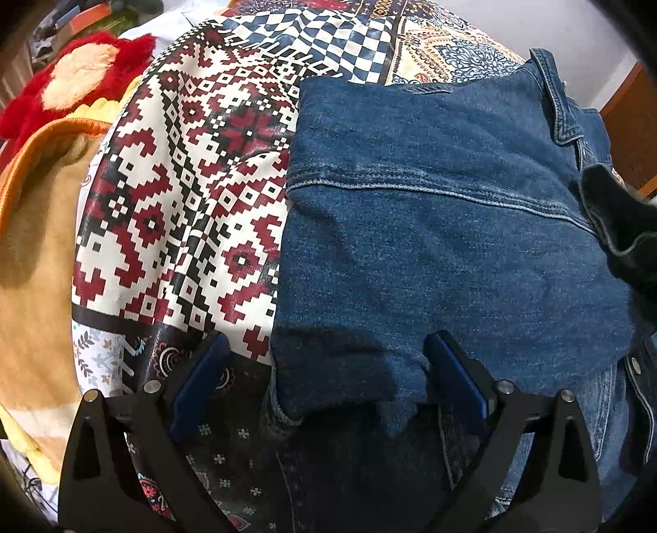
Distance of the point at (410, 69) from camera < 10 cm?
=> no
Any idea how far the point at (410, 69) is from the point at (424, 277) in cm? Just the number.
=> 21.1
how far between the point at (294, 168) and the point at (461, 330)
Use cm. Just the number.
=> 11.5
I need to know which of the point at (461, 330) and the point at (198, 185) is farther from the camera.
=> point at (198, 185)
